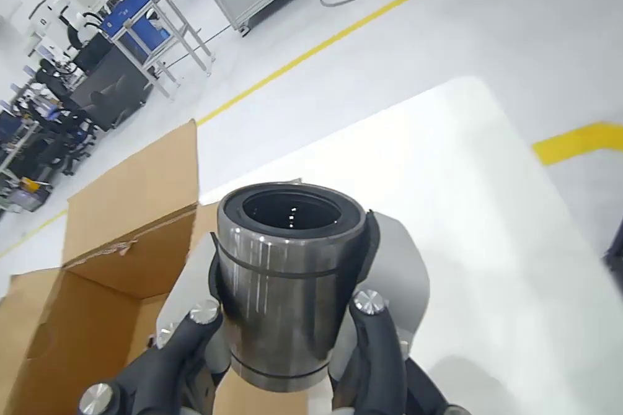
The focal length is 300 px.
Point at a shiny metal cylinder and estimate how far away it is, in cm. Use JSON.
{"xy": [289, 242], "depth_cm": 8.5}
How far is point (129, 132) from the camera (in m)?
3.64
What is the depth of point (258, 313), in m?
0.10
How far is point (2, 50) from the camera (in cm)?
447.8
